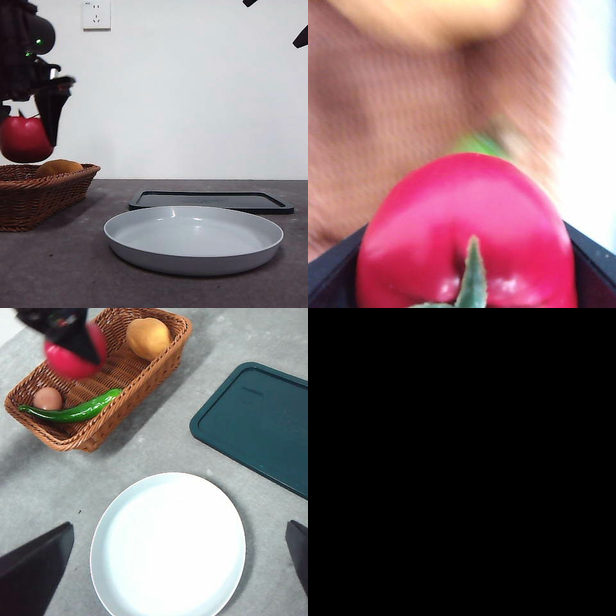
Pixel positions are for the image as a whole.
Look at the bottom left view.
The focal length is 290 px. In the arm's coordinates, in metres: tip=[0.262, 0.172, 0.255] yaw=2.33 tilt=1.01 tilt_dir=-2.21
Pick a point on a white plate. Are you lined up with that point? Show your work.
White plate: pixel (169, 546)
Spot straight below the gripper: (234, 611)
Gap right in the picture ≈ -0.069 m
Gap up in the picture ≈ 0.070 m
Picture right, in the arm's axes = (cos(yaw), sin(yaw)) = (cos(2.33), sin(2.33)) = (-0.688, 0.725)
Picture up, in the arm's axes = (-sin(yaw), cos(yaw)) = (-0.725, -0.688)
Move = gap right × picture right + gap up × picture up = -0.069 × (-0.688, 0.725) + 0.070 × (-0.725, -0.688) = (-0.003, -0.098) m
Goal = tip + move = (0.262, 0.172) + (-0.003, -0.098) = (0.259, 0.074) m
Length of the move = √((-0.003)² + (-0.098)²) = 0.098 m
Lined up (within 0.02 m)? 0.098 ≥ 0.02, so no
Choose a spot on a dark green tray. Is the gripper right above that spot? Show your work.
Dark green tray: pixel (290, 436)
Spot straight below the gripper: (234, 611)
Gap right in the picture ≈ 0.096 m
Gap up in the picture ≈ 0.205 m
Picture right, in the arm's axes = (cos(yaw), sin(yaw)) = (cos(2.33), sin(2.33)) = (-0.688, 0.725)
Picture up, in the arm's axes = (-sin(yaw), cos(yaw)) = (-0.725, -0.688)
Move = gap right × picture right + gap up × picture up = 0.096 × (-0.688, 0.725) + 0.205 × (-0.725, -0.688) = (-0.215, -0.071) m
Goal = tip + move = (0.262, 0.172) + (-0.215, -0.071) = (0.047, 0.101) m
Length of the move = √((-0.215)² + (-0.071)²) = 0.226 m
Lined up (within 0.02 m)? 0.226 ≥ 0.02, so no
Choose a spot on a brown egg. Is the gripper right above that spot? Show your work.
Brown egg: pixel (48, 398)
Spot straight below the gripper: (234, 611)
Gap right in the picture ≈ -0.261 m
Gap up in the picture ≈ 0.305 m
Picture right, in the arm's axes = (cos(yaw), sin(yaw)) = (cos(2.33), sin(2.33)) = (-0.688, 0.725)
Picture up, in the arm's axes = (-sin(yaw), cos(yaw)) = (-0.725, -0.688)
Move = gap right × picture right + gap up × picture up = -0.261 × (-0.688, 0.725) + 0.305 × (-0.725, -0.688) = (-0.042, -0.399) m
Goal = tip + move = (0.262, 0.172) + (-0.042, -0.399) = (0.220, -0.227) m
Length of the move = √((-0.042)² + (-0.399)²) = 0.401 m
Lined up (within 0.02 m)? 0.401 ≥ 0.02, so no
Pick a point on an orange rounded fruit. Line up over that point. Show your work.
Orange rounded fruit: pixel (147, 337)
Spot straight below the gripper: (234, 611)
Gap right in the picture ≈ -0.088 m
Gap up in the picture ≈ 0.378 m
Picture right, in the arm's axes = (cos(yaw), sin(yaw)) = (cos(2.33), sin(2.33)) = (-0.688, 0.725)
Picture up, in the arm's axes = (-sin(yaw), cos(yaw)) = (-0.725, -0.688)
Move = gap right × picture right + gap up × picture up = -0.088 × (-0.688, 0.725) + 0.378 × (-0.725, -0.688) = (-0.214, -0.324) m
Goal = tip + move = (0.262, 0.172) + (-0.214, -0.324) = (0.048, -0.152) m
Length of the move = √((-0.214)² + (-0.324)²) = 0.388 m
Already lined up (within 0.02 m)? 0.388 ≥ 0.02, so no
